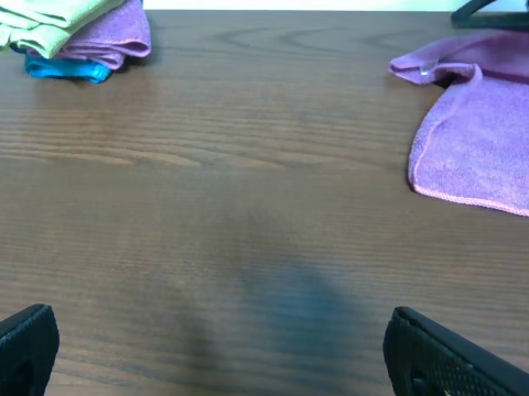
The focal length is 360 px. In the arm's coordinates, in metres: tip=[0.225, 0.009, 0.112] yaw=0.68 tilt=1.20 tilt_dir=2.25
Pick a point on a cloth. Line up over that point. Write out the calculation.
Cloth: at (487, 161)
Going straight down, the gripper lands: below the image
Offset right in the image ≈ 0.237 m
Offset up in the image ≈ 0.196 m
Image right, in the arm's axes = (cos(yaw), sin(yaw)) = (cos(0.68), sin(0.68)) = (0.778, 0.629)
Image up, in the arm's axes = (-sin(yaw), cos(yaw)) = (-0.629, 0.778)
Move = offset right × image right + offset up × image up = 0.237 × (0.778, 0.629) + 0.196 × (-0.629, 0.778) = (0.061, 0.302) m
Target = tip + move = (0.225, 0.009) + (0.061, 0.302) = (0.286, 0.311) m
Distance to move = √(0.061² + 0.302²) = 0.308 m
Lined up already (within 0.02 m)? 0.308 ≥ 0.02, so no
